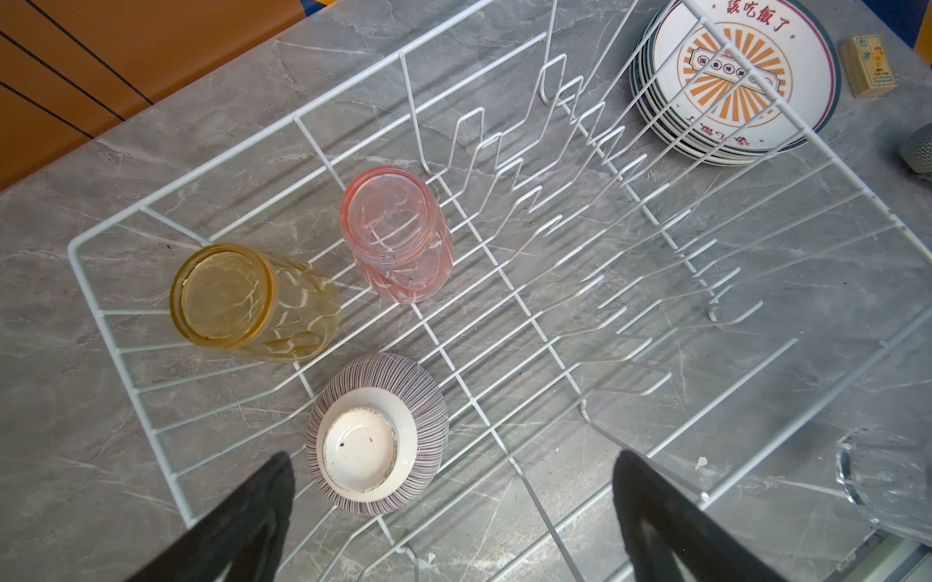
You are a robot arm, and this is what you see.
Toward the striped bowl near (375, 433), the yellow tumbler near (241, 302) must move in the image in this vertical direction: down.
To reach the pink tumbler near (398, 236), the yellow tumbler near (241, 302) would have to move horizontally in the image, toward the right.
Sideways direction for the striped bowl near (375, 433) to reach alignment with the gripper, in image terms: right.
